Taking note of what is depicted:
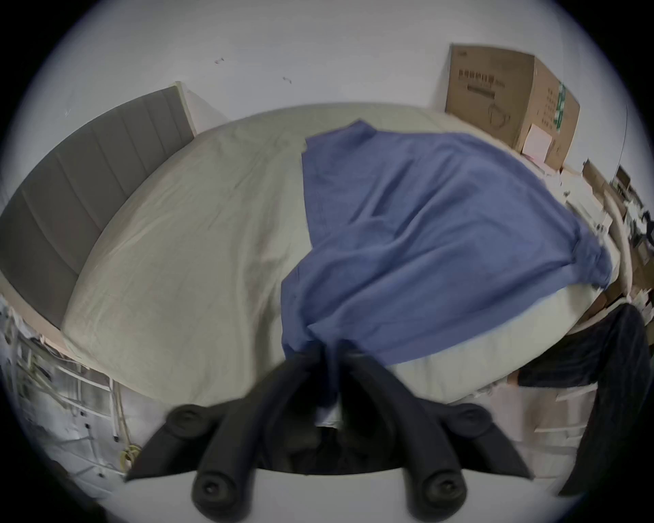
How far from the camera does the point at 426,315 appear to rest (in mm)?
143

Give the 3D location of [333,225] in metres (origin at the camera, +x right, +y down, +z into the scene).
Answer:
(0.007, -0.038, 0.197)

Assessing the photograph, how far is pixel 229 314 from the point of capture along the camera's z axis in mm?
148

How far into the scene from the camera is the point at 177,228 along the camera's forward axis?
232 mm

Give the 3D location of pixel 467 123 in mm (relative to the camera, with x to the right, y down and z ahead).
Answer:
(700, -694, 633)

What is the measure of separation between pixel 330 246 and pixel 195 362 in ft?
0.514

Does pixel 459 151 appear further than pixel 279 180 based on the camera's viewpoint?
Yes

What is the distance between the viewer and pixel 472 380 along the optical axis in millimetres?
100

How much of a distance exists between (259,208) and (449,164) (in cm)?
31.7

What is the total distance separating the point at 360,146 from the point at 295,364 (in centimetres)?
37.2

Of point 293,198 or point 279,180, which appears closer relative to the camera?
point 293,198

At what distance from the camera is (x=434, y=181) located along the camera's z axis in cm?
23.2

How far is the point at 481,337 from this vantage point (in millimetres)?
118

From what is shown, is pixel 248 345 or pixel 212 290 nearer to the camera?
pixel 248 345

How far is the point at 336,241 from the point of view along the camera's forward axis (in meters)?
0.174

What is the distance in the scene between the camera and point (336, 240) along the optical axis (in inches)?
6.86

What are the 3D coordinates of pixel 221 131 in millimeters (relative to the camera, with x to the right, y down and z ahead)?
(-461, -575, 640)

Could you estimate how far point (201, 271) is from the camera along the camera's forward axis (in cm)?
17.8

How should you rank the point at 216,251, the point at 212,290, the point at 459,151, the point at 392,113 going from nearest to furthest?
the point at 212,290 → the point at 216,251 → the point at 459,151 → the point at 392,113

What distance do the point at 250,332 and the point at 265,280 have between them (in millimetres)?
49

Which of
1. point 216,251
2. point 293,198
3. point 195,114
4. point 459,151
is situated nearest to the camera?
point 216,251

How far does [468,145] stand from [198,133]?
128.6 cm

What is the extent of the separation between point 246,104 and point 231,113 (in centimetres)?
9.9
